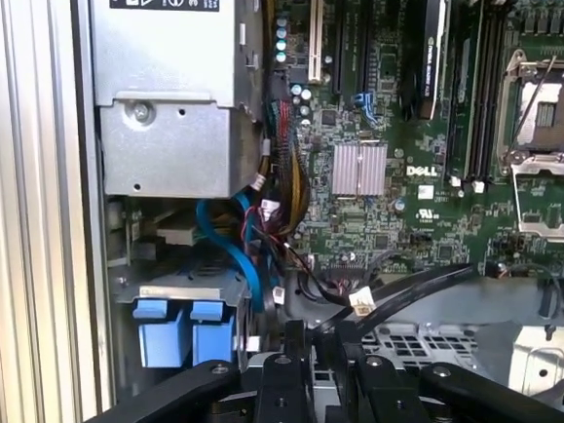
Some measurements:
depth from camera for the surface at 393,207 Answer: Maybe 13.0 in.
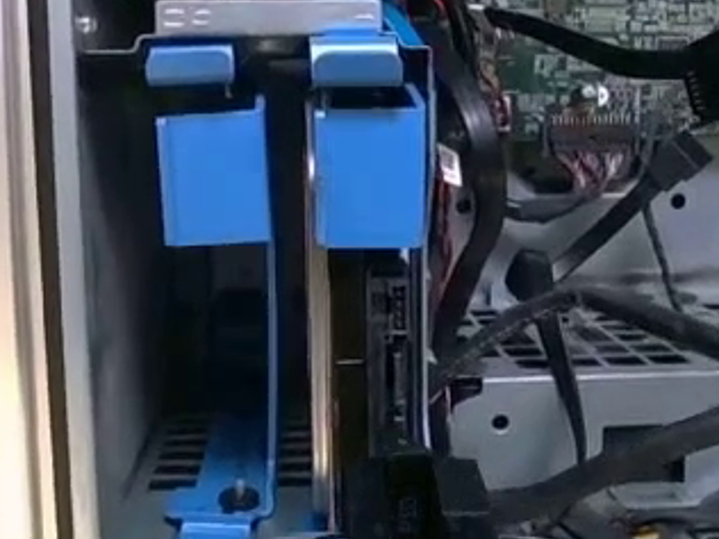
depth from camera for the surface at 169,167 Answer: Maybe 6.8 in.
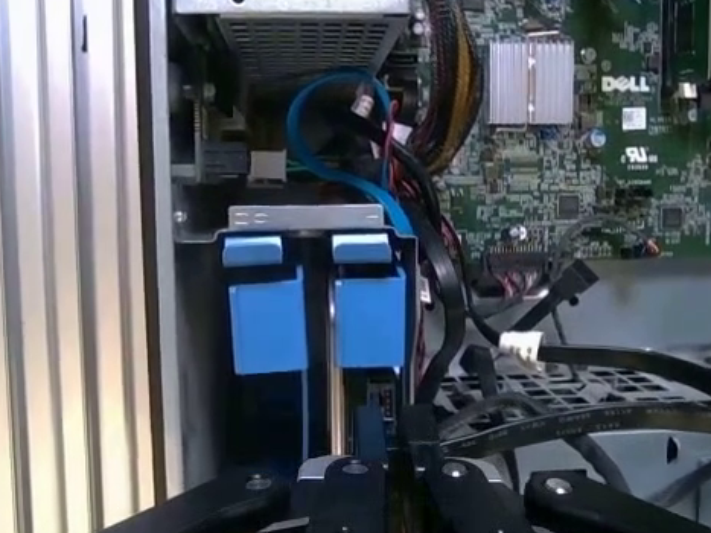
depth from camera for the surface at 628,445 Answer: Maybe 9.8 in.
